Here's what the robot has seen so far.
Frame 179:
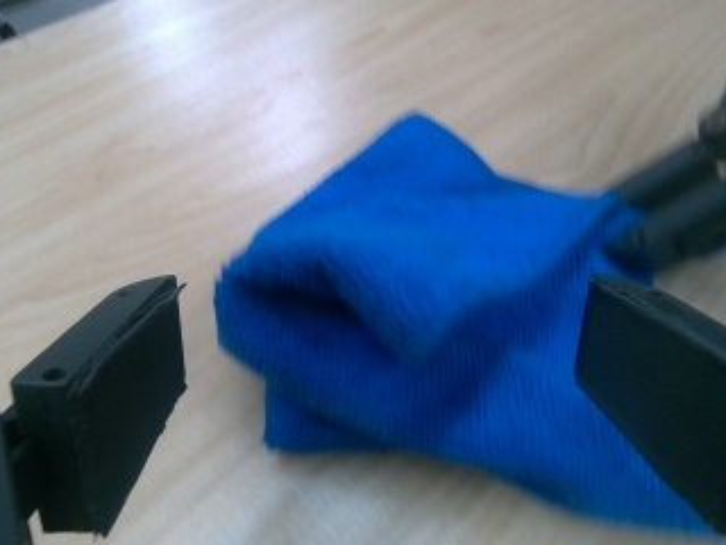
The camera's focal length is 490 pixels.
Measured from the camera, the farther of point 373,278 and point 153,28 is point 153,28.
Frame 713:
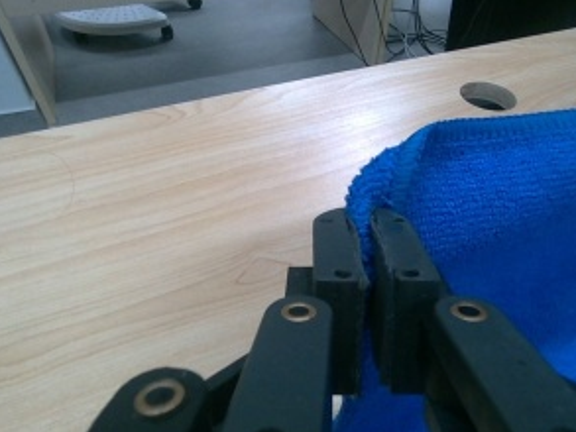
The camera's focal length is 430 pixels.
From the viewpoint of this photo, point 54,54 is 166 centimeters away.
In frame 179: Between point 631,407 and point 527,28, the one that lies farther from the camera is point 527,28.
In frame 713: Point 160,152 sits 31 centimeters from the camera.
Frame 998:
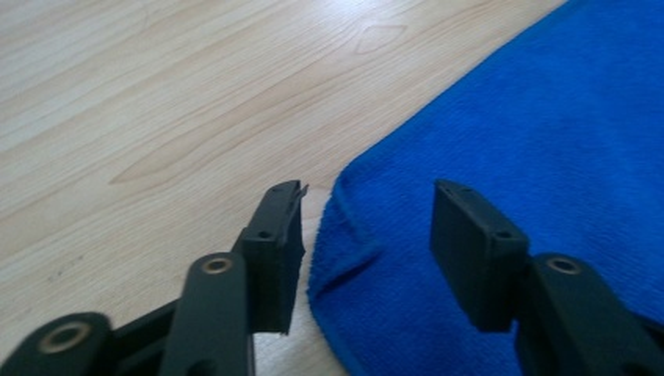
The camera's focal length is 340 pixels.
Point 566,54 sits 16 centimeters from the camera.
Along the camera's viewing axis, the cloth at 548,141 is 14 centimeters out.
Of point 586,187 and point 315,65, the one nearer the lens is point 586,187.
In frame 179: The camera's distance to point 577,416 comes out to 15 centimeters.
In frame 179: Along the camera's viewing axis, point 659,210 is 17 centimeters out.
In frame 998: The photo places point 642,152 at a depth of 13 centimeters.
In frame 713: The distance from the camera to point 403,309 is 8 centimeters.
